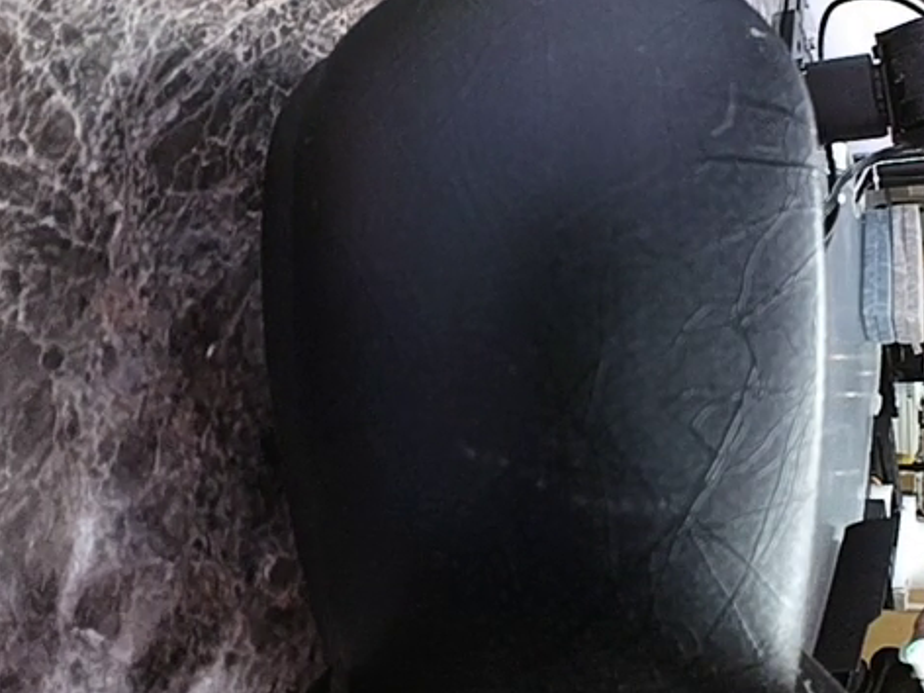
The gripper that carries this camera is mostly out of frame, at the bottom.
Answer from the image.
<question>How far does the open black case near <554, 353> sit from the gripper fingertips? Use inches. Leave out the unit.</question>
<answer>2.2</answer>
